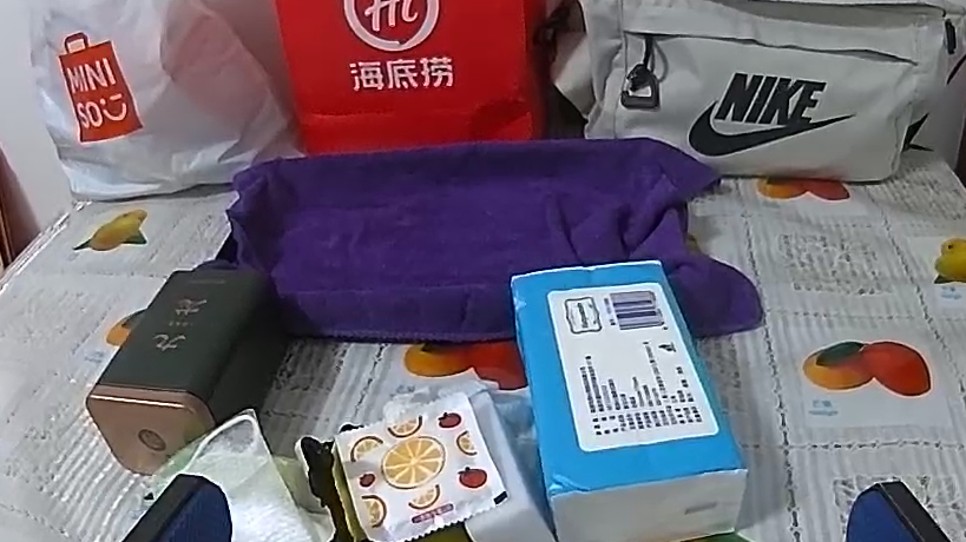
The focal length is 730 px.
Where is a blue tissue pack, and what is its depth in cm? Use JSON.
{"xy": [639, 454], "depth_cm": 31.0}
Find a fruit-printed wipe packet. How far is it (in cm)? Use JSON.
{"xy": [422, 470], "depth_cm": 30.7}
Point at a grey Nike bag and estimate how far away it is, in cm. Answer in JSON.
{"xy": [750, 66], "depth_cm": 57.1}
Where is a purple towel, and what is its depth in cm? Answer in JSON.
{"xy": [403, 242], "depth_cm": 55.6}
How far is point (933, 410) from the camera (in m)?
0.387
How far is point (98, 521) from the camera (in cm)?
34.2
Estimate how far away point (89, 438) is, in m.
0.397
